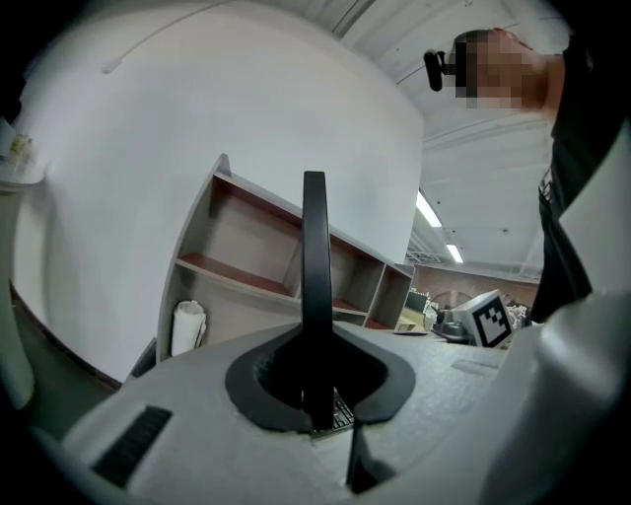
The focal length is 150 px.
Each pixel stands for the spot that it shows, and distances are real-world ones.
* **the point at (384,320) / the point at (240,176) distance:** 88.3 centimetres
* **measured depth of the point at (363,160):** 62.9 centimetres
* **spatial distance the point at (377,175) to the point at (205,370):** 84.5 centimetres
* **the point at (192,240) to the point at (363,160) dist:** 74.5 centimetres
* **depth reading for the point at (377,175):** 67.6 centimetres
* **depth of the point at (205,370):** 4.1 centimetres
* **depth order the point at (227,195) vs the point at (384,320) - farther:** The point at (384,320)
